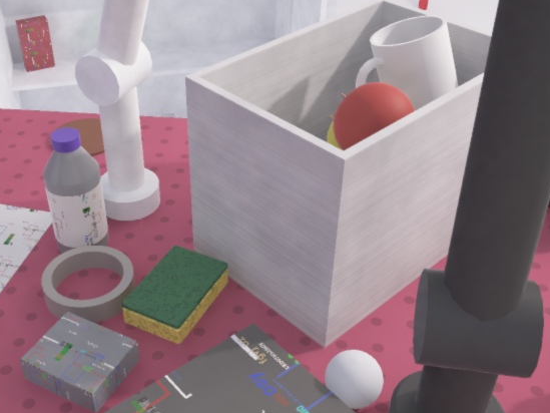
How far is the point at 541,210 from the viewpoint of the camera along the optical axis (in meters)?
0.472

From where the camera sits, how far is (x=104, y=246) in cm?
80.9

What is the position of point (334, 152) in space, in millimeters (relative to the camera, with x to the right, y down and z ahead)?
(47, -43, 578)

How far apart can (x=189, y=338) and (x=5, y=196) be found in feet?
1.133

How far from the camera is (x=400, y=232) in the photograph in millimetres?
704

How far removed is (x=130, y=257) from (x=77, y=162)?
129mm

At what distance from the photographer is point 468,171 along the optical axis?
0.479 metres

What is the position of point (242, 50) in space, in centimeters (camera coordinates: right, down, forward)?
(-10.8, -51.9, 237.1)

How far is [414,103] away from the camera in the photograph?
754 mm

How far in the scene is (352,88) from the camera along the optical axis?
0.880 m

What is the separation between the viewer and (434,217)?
29.39 inches

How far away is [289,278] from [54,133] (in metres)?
0.288

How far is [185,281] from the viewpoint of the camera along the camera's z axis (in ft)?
2.395

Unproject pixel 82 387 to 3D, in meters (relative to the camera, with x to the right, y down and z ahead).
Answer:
(-0.170, 0.160, 0.616)

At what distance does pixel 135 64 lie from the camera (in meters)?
0.756
